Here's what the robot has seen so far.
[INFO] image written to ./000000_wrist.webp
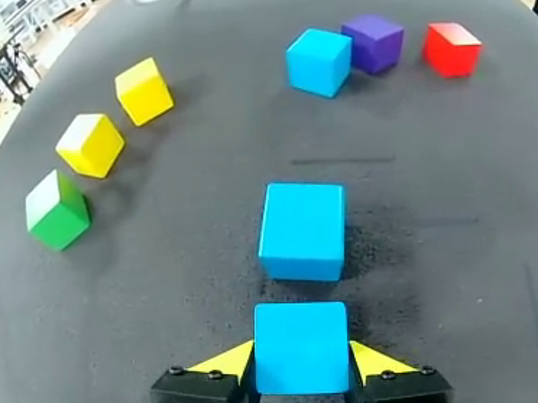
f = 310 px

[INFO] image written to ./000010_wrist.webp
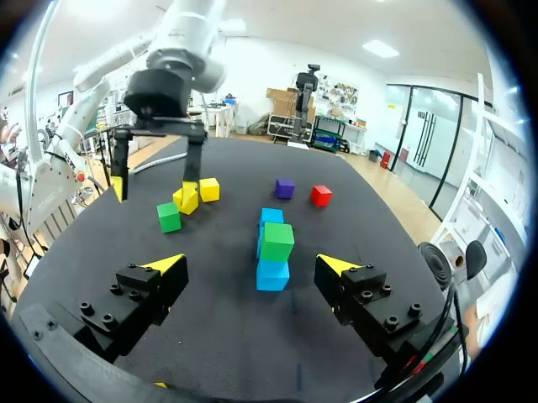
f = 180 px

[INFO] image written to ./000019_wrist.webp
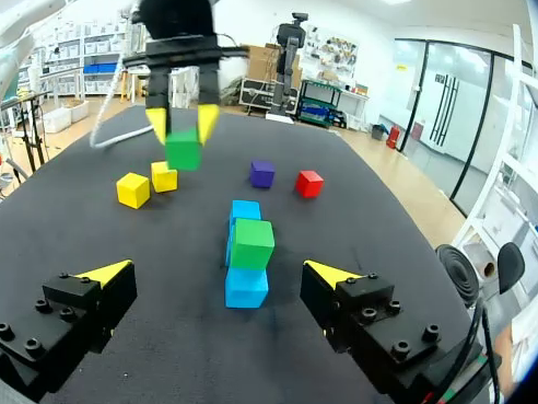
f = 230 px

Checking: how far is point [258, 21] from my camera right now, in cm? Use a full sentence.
Measured from the camera, point [258, 21] is 328 centimetres away.
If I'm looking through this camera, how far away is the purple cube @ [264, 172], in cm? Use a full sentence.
The camera is separated from the purple cube @ [264, 172] by 34 centimetres.
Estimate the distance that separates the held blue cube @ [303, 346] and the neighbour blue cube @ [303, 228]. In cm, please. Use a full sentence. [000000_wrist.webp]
From the held blue cube @ [303, 346] to the neighbour blue cube @ [303, 228] it is 4 centimetres.
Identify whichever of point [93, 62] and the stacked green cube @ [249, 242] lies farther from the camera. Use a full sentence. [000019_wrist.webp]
As for point [93, 62] and the stacked green cube @ [249, 242], the farther away is point [93, 62].
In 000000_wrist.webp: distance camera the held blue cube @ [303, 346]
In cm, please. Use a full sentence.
The distance from the camera to the held blue cube @ [303, 346] is 9 centimetres.
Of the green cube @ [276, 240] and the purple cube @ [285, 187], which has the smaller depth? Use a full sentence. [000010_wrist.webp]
Depth-wise, of the green cube @ [276, 240] and the purple cube @ [285, 187], the nearer is the green cube.
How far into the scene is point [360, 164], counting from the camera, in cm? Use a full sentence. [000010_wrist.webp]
From the lens, point [360, 164] is about 340 centimetres away.
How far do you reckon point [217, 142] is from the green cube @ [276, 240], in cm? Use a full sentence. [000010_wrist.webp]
The vector from point [217, 142] to the green cube @ [276, 240] has a length of 54 centimetres.
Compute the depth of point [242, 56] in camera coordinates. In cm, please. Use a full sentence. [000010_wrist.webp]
Looking through the camera, point [242, 56] is about 330 centimetres away.
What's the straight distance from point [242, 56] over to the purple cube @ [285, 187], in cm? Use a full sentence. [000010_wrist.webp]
A string stretched from point [242, 56] to the purple cube @ [285, 187] would measure 447 centimetres.
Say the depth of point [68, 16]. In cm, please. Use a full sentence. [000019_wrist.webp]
The camera sees point [68, 16] at a depth of 211 centimetres.
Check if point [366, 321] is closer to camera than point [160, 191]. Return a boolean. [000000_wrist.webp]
True
